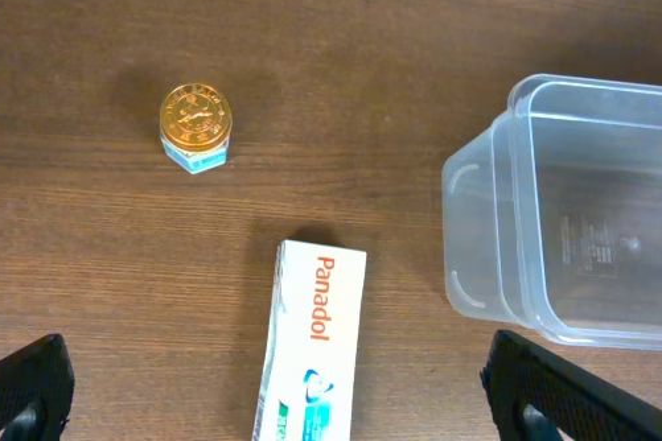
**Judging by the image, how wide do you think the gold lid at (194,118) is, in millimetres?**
~39 millimetres.

